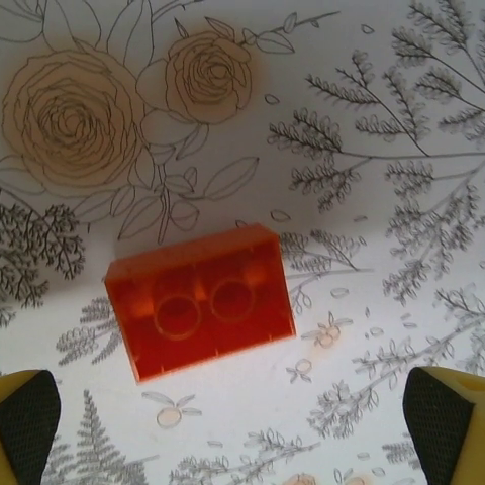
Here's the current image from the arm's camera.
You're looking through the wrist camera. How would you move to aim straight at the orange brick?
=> Left 1.0 cm and up 0.9 cm.
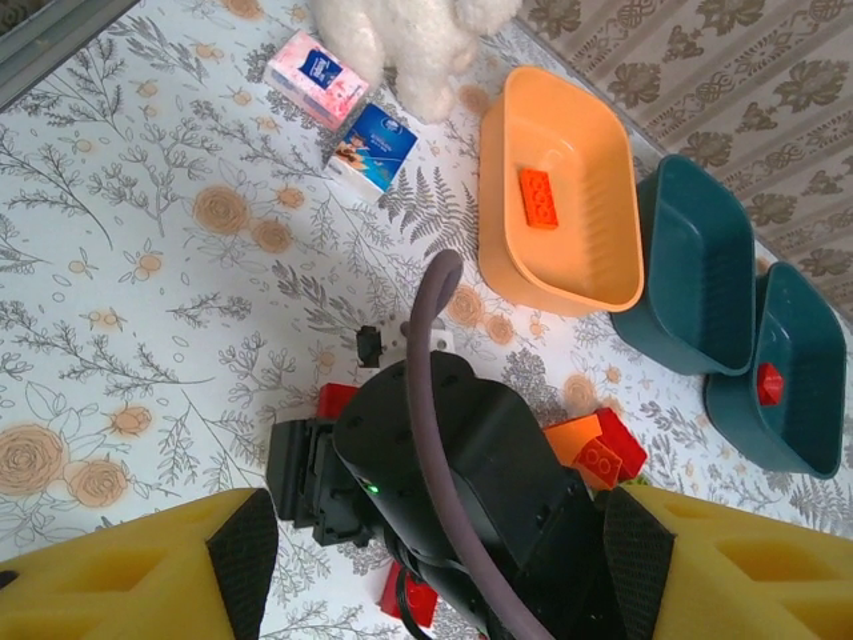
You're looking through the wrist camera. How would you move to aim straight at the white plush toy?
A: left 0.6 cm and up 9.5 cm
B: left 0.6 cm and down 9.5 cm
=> A: left 0.6 cm and up 9.5 cm
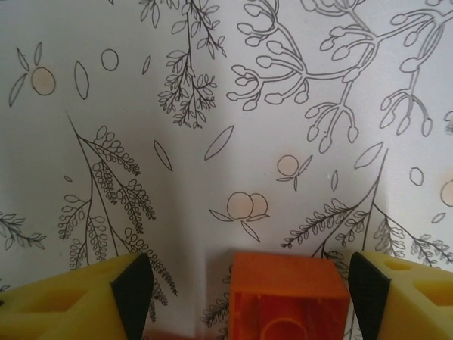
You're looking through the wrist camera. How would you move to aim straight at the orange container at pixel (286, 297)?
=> Right 1.0 cm and down 0.1 cm.
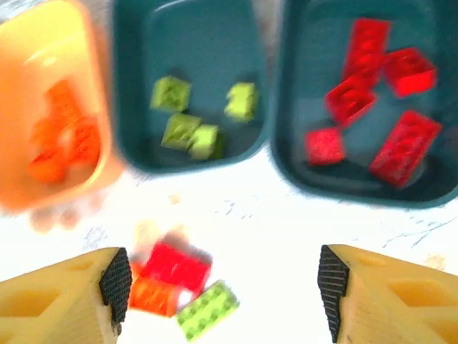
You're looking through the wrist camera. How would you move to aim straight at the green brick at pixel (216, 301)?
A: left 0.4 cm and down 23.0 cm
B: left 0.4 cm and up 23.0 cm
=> A: left 0.4 cm and down 23.0 cm
